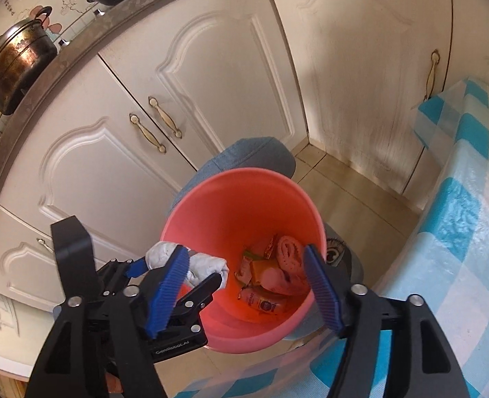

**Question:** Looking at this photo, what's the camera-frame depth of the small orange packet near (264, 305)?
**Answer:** 0.372 m

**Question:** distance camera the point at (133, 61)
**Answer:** 0.302 m

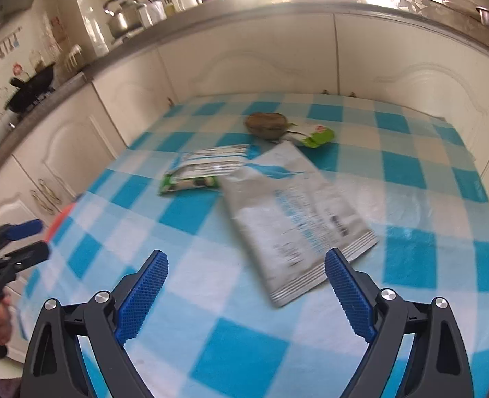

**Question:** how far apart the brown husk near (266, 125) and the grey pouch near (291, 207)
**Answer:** 0.127 m

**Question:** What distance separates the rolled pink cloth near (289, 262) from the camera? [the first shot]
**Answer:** 0.379 m

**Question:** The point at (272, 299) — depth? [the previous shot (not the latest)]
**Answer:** 0.375 m

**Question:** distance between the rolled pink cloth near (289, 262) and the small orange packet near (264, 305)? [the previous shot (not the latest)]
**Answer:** 0.099 m

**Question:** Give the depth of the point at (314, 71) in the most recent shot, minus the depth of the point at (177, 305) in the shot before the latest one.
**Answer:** 0.171 m

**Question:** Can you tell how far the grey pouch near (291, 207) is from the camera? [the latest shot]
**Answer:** 0.174 m

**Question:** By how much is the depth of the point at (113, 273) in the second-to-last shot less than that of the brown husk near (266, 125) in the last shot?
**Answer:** 0.056 m

